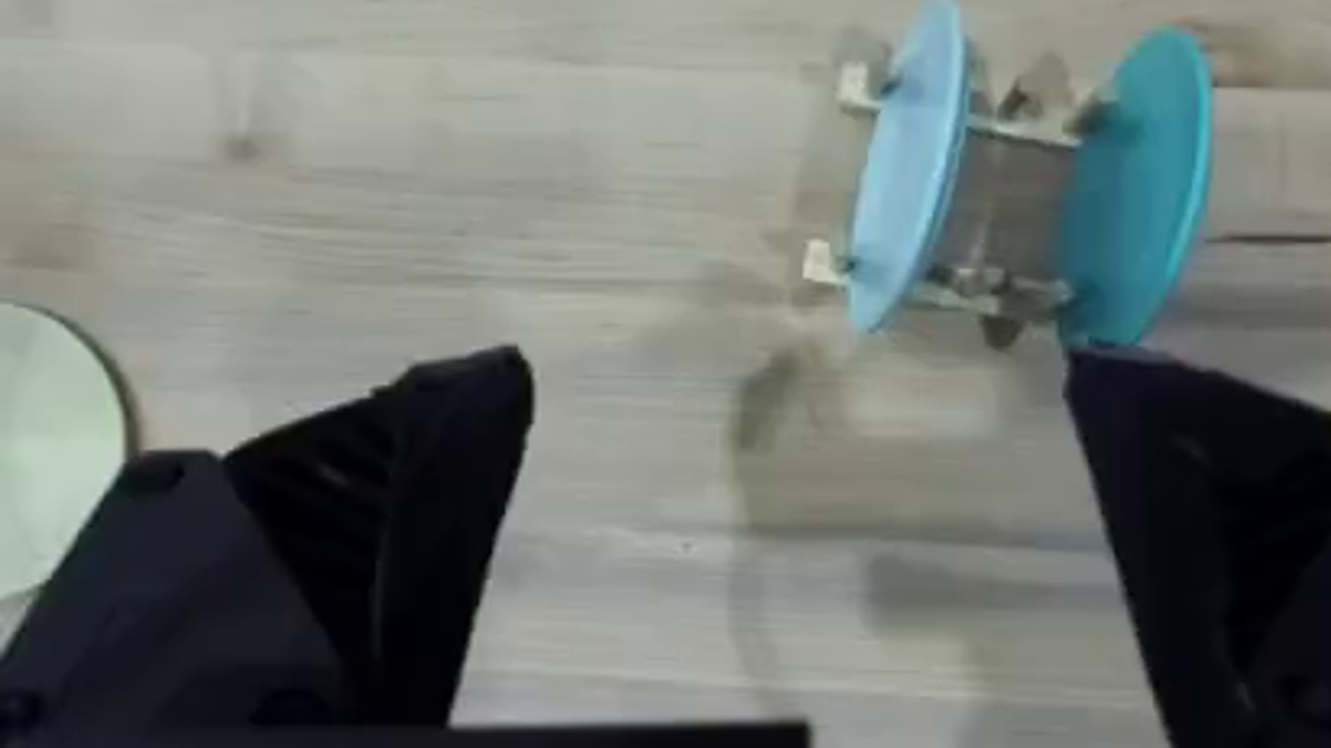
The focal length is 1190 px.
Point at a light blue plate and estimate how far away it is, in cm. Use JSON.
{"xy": [924, 108], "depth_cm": 37.8}
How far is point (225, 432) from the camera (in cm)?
46.5
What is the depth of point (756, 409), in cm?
45.6
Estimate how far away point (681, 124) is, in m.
0.465
